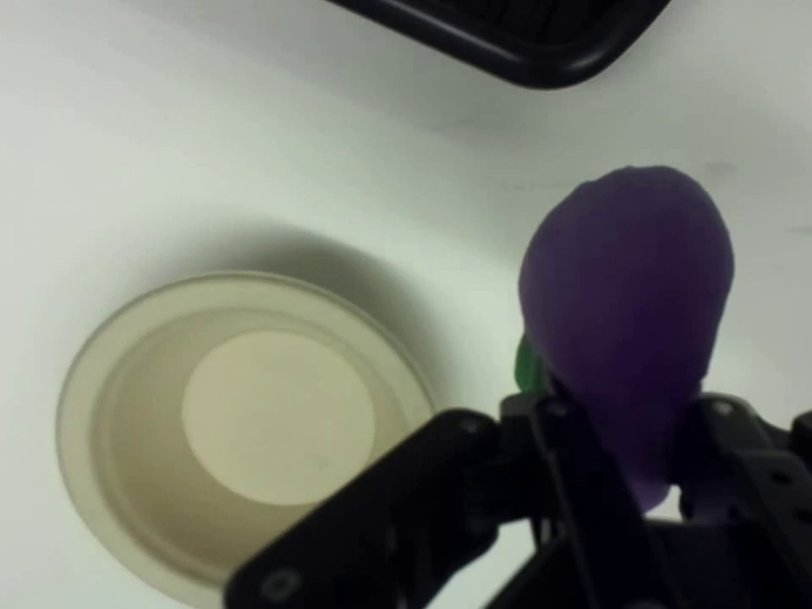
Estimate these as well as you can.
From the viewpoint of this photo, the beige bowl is 29.3 centimetres away.
